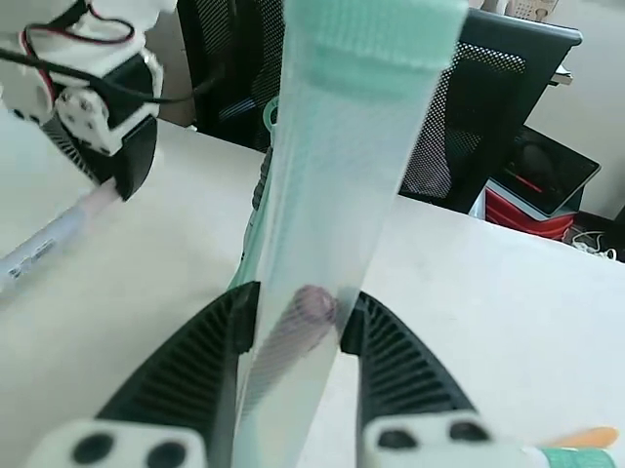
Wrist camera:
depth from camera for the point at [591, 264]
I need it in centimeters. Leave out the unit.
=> 40.8
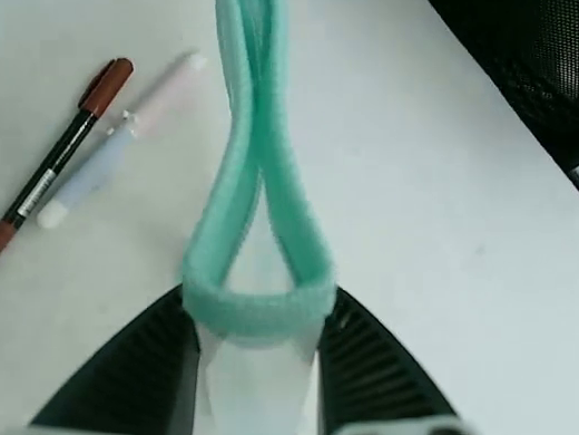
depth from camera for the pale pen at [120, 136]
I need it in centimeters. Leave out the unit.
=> 26.8
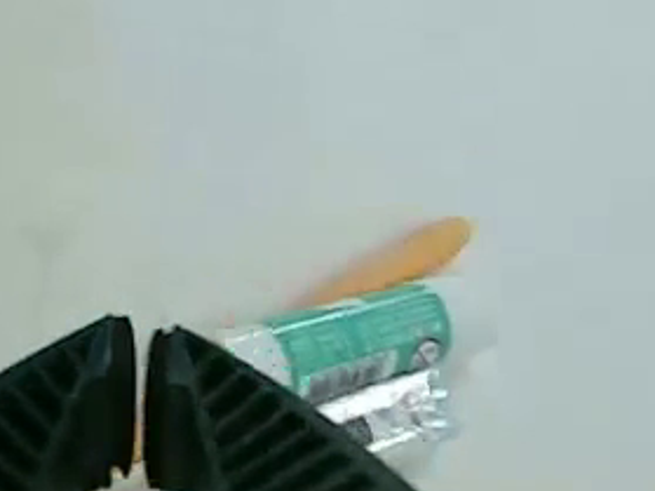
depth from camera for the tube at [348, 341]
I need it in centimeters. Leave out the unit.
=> 22.7
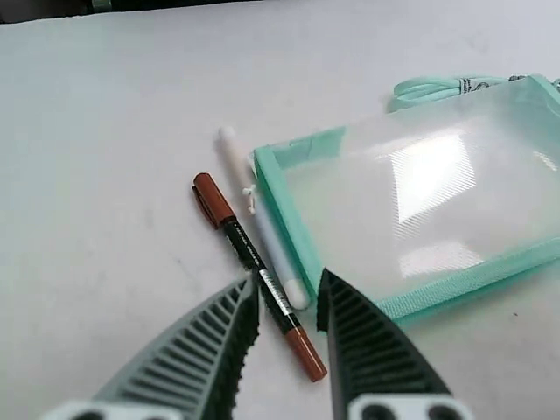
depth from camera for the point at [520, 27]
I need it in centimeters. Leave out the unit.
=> 36.3
